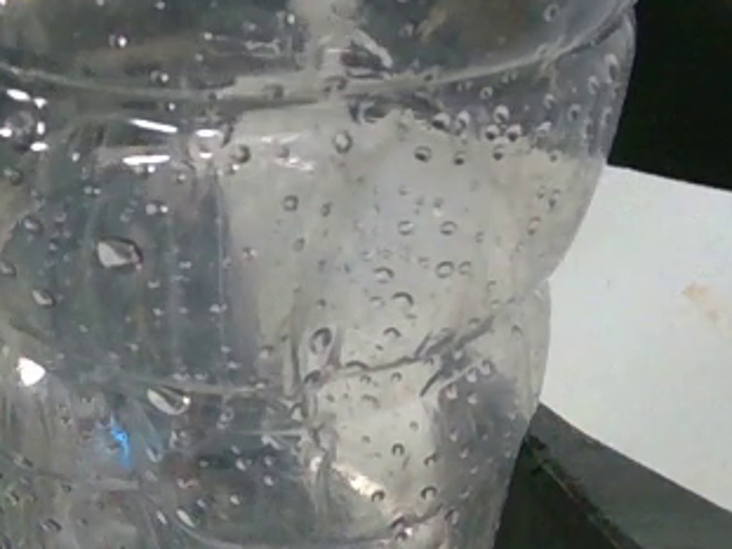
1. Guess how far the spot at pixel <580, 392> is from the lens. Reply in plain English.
Depth: 16.5 inches.
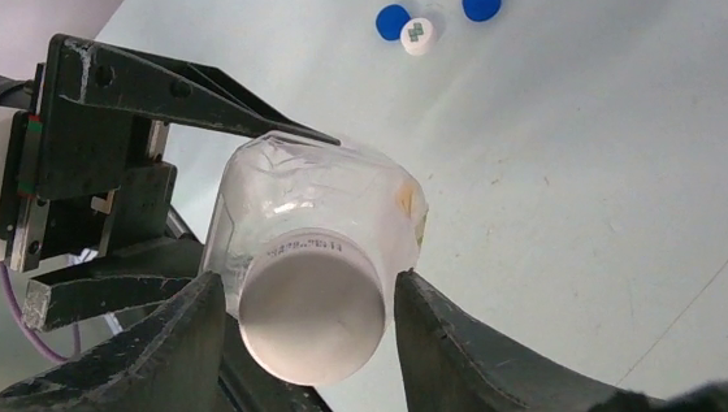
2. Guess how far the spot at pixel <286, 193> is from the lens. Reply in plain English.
Depth: 7.4 inches.
